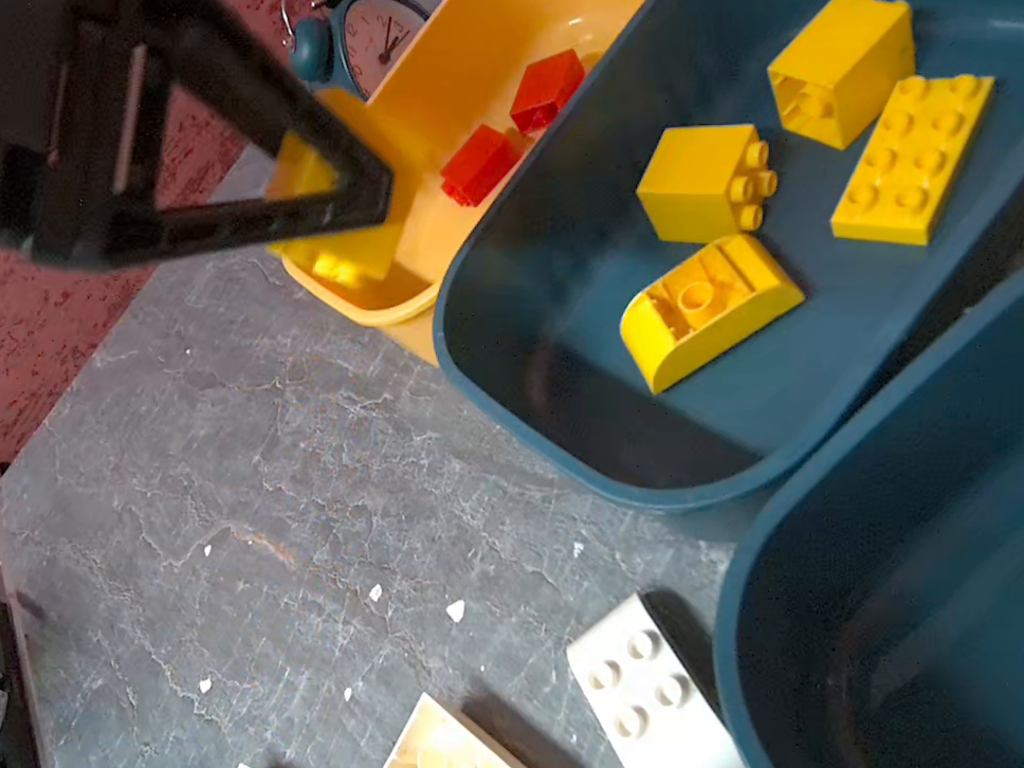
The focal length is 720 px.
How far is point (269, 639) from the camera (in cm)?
36.6
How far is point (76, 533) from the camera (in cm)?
53.5
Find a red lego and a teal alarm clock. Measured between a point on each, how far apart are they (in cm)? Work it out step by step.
Red lego: pixel (546, 71), depth ≈ 41.4 cm
Teal alarm clock: pixel (362, 23), depth ≈ 46.9 cm
Offset across the image ≈ 12.5 cm
Depth offset = 46.9 - 41.4 = 5.5 cm
Distance = sqrt(offset across the image^2 + depth offset^2) = sqrt(12.5^2 + 5.5^2) = 13.7 cm
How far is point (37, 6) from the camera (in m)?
0.132
